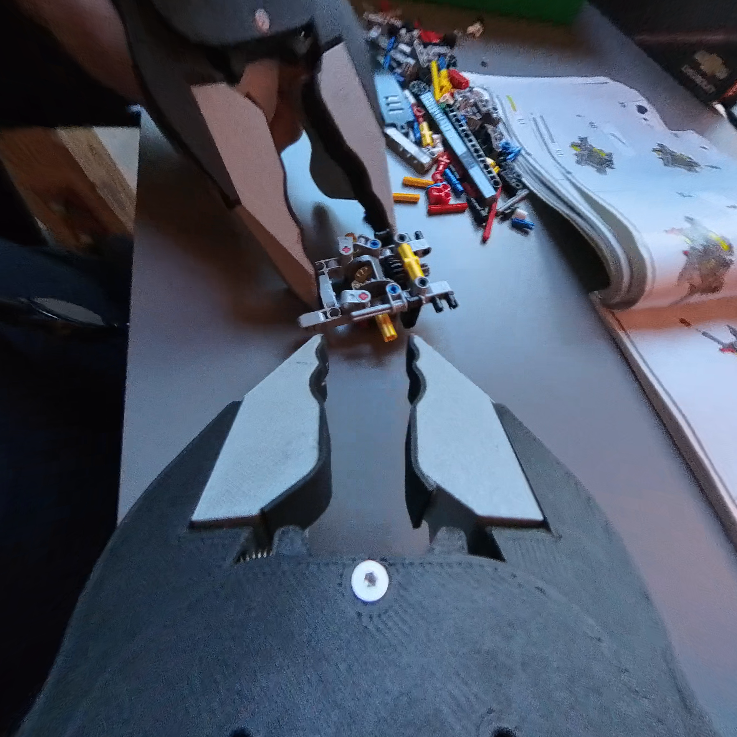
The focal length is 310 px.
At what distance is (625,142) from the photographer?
0.29m

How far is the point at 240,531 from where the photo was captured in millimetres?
61

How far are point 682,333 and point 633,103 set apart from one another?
0.28m

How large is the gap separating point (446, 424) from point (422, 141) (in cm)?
25.3

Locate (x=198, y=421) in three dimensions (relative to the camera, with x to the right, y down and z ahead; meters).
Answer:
(-0.082, 0.026, 0.149)

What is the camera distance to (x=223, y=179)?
0.13 metres

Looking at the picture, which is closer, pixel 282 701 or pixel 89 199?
pixel 282 701

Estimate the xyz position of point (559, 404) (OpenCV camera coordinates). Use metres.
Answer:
(0.113, 0.021, 0.182)

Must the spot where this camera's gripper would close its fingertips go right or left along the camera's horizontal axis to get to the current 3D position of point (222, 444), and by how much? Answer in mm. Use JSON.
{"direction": "left", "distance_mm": 37}

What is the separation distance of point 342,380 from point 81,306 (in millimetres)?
169

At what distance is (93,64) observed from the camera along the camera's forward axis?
0.14 metres

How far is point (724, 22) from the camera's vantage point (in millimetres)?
319

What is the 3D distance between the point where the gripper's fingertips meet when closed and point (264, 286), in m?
0.07

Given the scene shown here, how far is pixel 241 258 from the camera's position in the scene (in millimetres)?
187

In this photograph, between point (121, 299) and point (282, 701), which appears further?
point (121, 299)

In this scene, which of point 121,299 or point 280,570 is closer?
point 280,570

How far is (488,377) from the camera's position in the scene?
0.18m

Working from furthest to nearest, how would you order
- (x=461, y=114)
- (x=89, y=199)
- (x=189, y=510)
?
(x=89, y=199), (x=461, y=114), (x=189, y=510)

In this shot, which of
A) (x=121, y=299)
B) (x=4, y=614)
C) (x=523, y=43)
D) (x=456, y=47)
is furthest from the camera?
(x=523, y=43)

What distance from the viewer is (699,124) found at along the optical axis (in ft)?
1.08

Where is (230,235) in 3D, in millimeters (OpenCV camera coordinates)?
(-86, -82, 191)

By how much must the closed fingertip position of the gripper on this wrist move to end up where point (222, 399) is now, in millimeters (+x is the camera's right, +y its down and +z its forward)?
(-73, 29, 2)

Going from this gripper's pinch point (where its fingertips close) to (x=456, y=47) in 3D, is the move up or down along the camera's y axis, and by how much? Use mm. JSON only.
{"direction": "up", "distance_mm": 313}

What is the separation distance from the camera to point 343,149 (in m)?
0.16

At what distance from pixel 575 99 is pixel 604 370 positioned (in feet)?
0.98

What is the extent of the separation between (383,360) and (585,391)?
126 mm

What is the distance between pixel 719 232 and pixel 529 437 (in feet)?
0.77
